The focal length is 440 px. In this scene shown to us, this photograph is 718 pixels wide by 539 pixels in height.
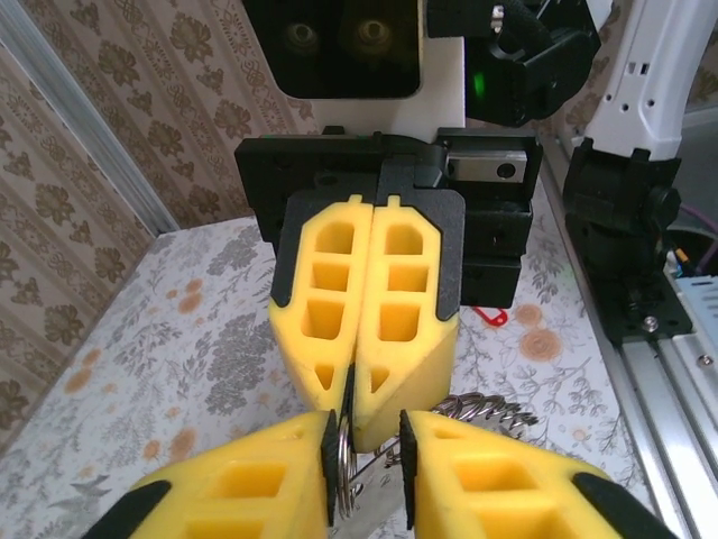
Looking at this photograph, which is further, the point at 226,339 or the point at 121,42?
the point at 121,42

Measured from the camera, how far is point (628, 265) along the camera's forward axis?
431mm

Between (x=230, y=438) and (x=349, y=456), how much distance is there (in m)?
0.41

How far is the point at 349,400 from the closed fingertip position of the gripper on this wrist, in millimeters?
13

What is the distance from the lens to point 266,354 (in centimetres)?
53.8

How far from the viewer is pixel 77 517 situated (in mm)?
447

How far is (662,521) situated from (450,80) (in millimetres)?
345

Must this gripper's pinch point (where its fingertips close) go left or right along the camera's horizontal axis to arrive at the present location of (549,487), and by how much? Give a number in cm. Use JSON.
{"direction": "right", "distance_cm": 2.4}

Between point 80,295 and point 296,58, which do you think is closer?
point 296,58

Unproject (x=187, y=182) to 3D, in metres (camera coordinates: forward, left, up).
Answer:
(0.847, 0.340, 0.170)

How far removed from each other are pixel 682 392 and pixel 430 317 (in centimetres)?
36.8

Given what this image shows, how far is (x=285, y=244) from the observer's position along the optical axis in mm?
126

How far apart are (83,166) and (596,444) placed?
2.836ft

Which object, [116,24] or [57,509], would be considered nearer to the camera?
[57,509]

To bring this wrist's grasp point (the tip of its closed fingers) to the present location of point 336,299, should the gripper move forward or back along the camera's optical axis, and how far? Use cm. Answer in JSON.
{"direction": "forward", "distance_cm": 2.2}

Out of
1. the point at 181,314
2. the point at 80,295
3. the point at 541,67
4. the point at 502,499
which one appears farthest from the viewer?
the point at 80,295

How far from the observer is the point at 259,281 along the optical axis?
65.3 centimetres

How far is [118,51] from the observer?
2.244 ft

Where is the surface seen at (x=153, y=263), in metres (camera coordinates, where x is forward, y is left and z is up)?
(0.790, 0.381, 0.012)

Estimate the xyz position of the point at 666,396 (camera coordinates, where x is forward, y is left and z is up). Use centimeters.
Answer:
(36.5, -25.7, -10.7)

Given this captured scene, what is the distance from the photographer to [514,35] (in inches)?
8.50

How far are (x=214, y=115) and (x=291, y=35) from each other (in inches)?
27.60

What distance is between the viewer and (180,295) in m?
0.69

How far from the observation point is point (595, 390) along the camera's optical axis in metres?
0.39

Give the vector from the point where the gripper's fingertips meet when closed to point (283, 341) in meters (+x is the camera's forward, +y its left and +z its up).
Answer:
(0.019, 0.022, 0.016)

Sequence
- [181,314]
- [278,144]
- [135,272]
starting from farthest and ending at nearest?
[135,272]
[181,314]
[278,144]

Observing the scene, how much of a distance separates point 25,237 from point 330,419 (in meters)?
0.76
